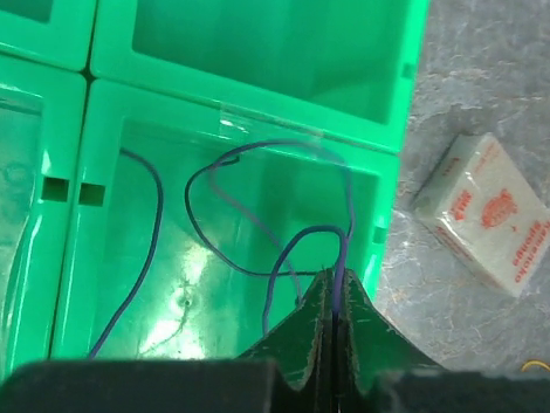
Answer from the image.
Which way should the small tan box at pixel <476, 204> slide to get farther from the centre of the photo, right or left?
right
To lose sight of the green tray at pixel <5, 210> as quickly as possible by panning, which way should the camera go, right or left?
right
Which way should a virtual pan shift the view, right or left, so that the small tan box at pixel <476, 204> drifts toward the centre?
right
